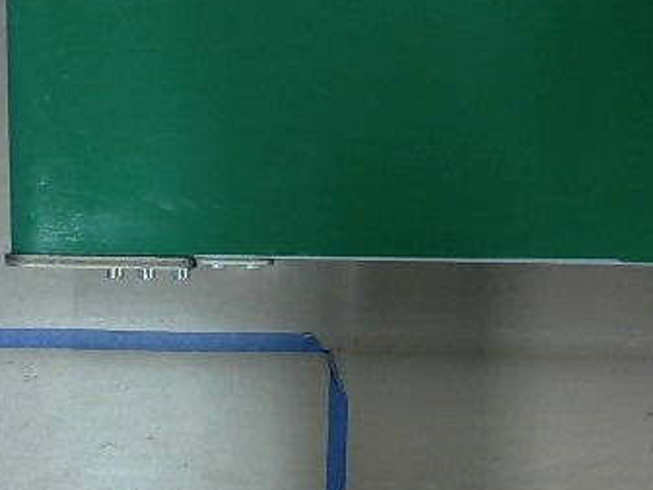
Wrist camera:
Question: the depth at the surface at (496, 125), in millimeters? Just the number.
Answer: 391

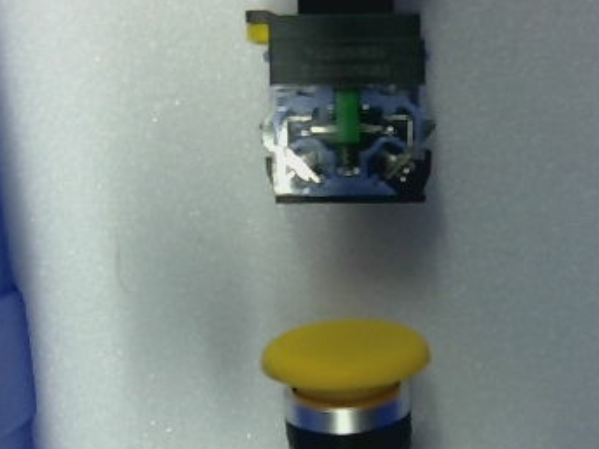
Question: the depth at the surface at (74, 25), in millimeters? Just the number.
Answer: 203

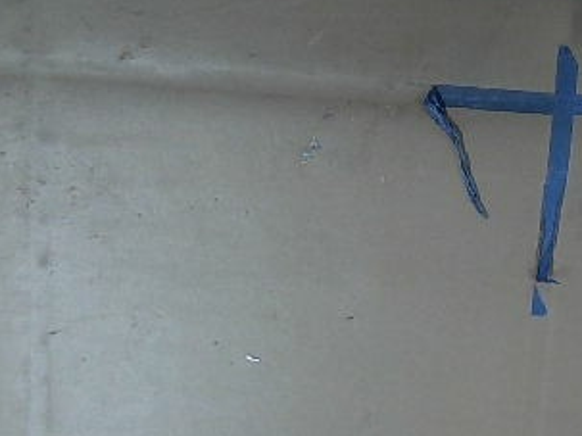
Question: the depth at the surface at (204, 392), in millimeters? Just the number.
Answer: 454

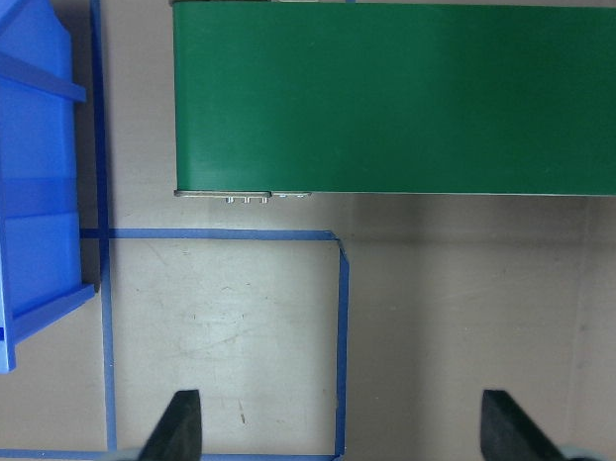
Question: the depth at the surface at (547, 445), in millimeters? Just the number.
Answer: 111

